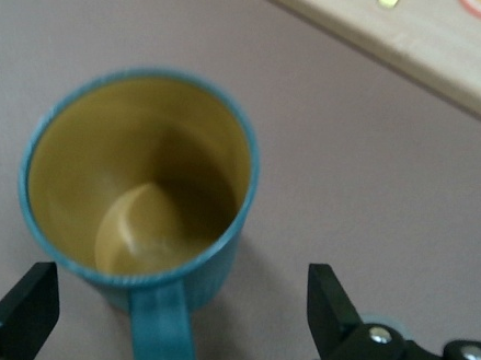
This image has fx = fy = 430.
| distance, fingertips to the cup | 8.0 centimetres |
